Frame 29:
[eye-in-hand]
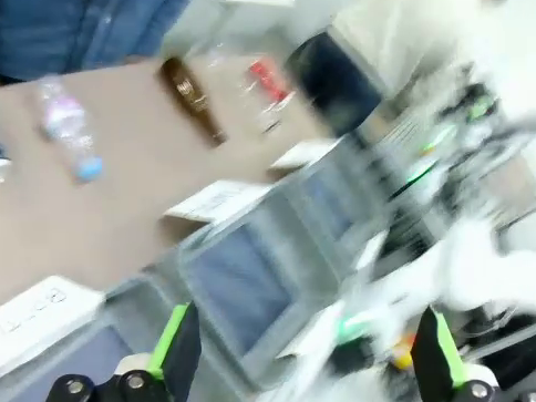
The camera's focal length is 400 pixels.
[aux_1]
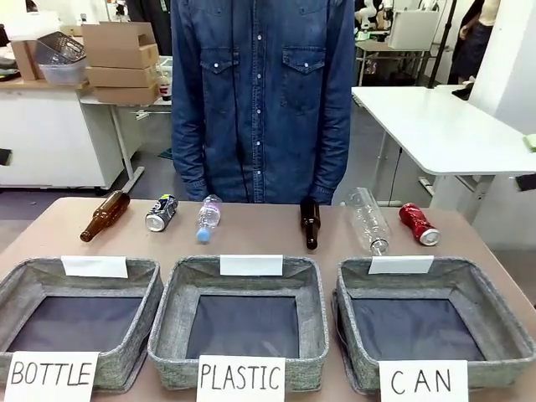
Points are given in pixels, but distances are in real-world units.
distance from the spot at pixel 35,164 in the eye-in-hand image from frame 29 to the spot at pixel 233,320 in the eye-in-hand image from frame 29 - 359 mm
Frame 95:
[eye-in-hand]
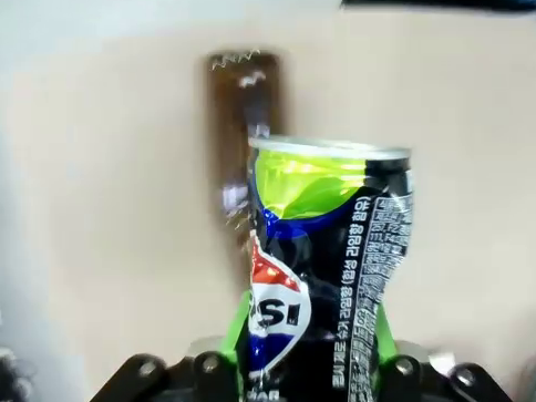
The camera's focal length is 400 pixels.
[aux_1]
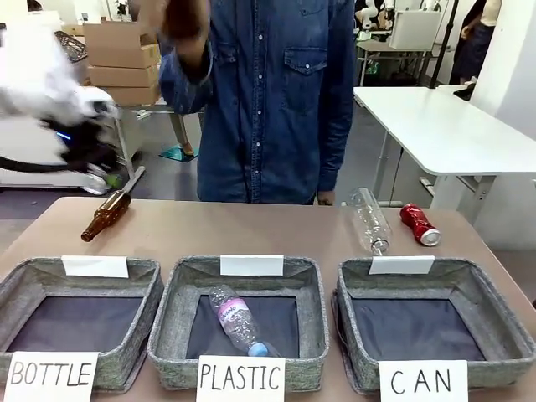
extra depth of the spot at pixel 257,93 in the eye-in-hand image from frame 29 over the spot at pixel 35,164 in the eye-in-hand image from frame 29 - 503 mm
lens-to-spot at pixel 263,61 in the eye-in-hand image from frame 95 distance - 245 mm
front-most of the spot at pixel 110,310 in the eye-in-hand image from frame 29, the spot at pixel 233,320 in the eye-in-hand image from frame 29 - The spot at pixel 110,310 in the eye-in-hand image from frame 29
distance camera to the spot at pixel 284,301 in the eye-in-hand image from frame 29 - 665 mm
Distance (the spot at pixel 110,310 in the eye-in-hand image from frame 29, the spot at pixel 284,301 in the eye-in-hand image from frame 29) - 313 mm
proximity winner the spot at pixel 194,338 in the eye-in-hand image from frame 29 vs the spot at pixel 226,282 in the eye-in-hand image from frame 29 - The spot at pixel 194,338 in the eye-in-hand image from frame 29
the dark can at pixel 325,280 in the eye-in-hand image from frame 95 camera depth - 108 mm
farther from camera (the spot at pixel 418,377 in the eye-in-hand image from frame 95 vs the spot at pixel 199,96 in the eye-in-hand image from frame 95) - The spot at pixel 199,96 in the eye-in-hand image from frame 95
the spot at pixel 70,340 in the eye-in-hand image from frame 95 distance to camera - 303 mm
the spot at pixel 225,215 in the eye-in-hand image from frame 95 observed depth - 286 mm
